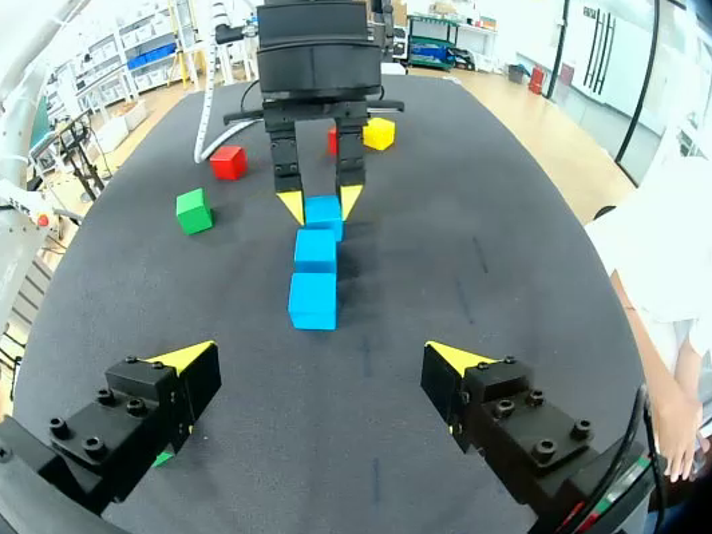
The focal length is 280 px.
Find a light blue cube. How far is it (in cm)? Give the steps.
Pixel: (315, 244)
Opposite edges: (295, 250), (336, 250)
Apparent size = 336 − 295 = 41 px
True size ≈ 3.0 cm
Distance = focal length × true size ÷ apparent size = 280 × 3.0 ÷ 41 = 20.5 cm
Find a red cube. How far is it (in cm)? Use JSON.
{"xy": [229, 159], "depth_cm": 29.5}
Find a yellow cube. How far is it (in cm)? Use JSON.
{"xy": [380, 130], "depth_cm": 32.6}
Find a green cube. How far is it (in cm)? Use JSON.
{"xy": [193, 204], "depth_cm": 24.9}
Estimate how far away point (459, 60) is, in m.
3.18
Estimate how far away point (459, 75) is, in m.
2.96
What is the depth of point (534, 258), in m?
0.23
